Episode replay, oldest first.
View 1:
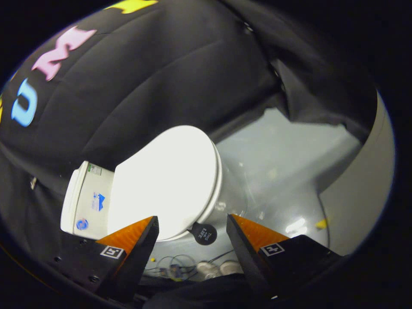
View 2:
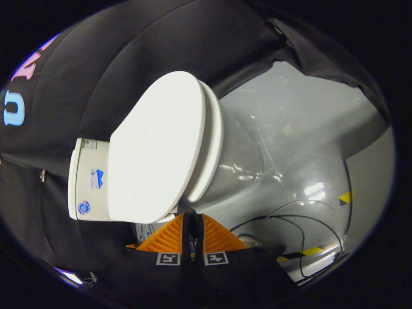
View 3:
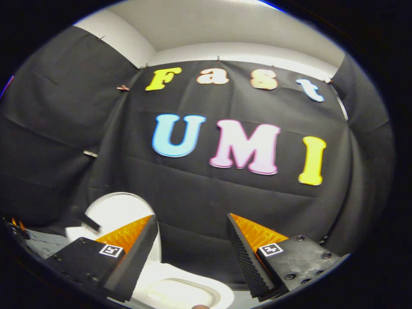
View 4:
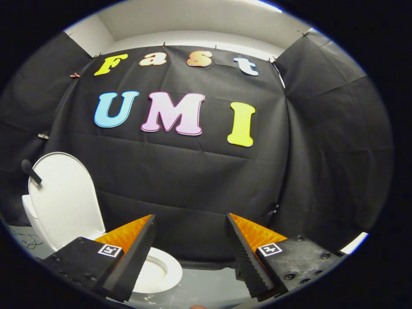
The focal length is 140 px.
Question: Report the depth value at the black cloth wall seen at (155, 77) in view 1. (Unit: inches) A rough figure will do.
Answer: approximately 19 inches

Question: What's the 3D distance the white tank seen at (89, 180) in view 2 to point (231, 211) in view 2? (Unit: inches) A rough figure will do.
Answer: approximately 21 inches

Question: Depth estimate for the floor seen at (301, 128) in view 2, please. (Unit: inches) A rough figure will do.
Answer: approximately 14 inches

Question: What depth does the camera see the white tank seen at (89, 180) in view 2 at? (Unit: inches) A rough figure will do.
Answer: approximately 14 inches

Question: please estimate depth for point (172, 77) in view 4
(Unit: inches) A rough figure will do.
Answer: approximately 33 inches

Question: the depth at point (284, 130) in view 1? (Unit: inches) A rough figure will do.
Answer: approximately 21 inches

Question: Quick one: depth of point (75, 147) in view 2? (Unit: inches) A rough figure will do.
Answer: approximately 14 inches

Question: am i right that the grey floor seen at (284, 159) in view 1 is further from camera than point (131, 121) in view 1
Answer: no

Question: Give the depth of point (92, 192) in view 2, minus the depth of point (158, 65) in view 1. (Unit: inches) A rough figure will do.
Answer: -4 inches

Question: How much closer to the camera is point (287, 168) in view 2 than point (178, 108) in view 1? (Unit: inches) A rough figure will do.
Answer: 11 inches

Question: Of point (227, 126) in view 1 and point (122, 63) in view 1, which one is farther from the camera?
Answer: point (227, 126) in view 1

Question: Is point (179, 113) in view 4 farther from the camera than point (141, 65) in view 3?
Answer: no

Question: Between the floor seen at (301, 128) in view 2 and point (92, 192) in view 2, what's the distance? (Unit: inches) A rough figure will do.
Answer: approximately 28 inches

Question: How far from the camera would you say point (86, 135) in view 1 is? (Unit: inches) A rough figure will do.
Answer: approximately 21 inches

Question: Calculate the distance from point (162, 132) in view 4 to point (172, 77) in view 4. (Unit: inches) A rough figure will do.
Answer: approximately 19 inches

